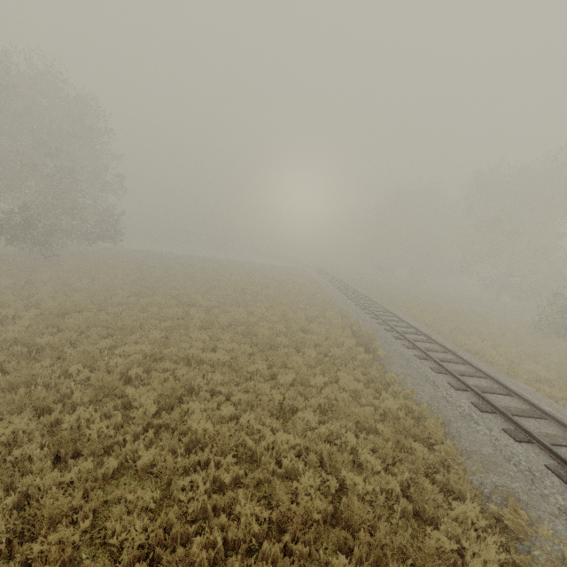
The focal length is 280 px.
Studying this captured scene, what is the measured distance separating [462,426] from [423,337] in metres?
7.97

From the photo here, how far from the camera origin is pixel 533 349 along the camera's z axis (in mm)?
16422

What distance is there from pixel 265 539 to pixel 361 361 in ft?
24.1

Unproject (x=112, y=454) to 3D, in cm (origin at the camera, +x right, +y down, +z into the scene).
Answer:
(-359, 357, 594)

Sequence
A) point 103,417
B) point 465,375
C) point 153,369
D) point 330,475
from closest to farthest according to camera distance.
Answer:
point 330,475 → point 103,417 → point 153,369 → point 465,375

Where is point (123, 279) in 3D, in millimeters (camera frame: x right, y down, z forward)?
(-11563, -288, 20500)

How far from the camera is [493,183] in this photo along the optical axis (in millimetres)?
33719

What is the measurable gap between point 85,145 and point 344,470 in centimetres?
3214

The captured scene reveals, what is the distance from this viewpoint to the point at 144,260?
109 ft

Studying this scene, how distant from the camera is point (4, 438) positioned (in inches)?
212

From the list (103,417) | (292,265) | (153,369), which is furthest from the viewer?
(292,265)

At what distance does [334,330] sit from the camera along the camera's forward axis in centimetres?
1552

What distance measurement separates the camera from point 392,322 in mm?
17609

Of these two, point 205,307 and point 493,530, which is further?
point 205,307

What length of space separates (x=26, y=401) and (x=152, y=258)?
106 feet

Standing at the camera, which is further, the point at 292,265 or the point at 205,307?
the point at 292,265

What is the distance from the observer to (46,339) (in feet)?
30.0

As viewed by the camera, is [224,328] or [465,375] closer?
[465,375]

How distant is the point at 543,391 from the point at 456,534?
29.7 feet

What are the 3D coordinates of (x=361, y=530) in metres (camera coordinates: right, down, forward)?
(1.30, 4.08, 4.68)
